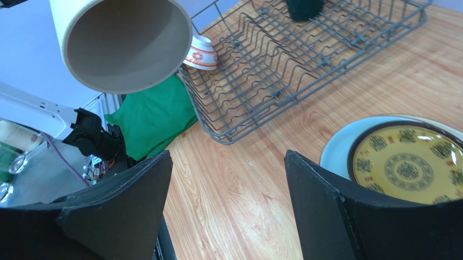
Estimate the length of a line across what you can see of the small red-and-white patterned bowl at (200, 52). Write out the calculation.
Real size: about 8.1 cm
Opposite edges: (198, 68), (209, 39)
Apparent size = sqrt((209 - 198)^2 + (68 - 39)^2) = 31 px
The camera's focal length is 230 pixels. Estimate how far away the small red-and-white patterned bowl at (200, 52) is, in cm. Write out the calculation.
Depth = focal length * real size / apparent size = 230 * 8.1 / 31 = 60.1 cm
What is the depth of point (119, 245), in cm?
8.0
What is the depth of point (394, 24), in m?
0.472
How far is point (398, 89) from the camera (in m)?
0.416
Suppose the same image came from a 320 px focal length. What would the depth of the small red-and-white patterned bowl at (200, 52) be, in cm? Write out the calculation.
Depth = focal length * real size / apparent size = 320 * 8.1 / 31 = 83.6 cm
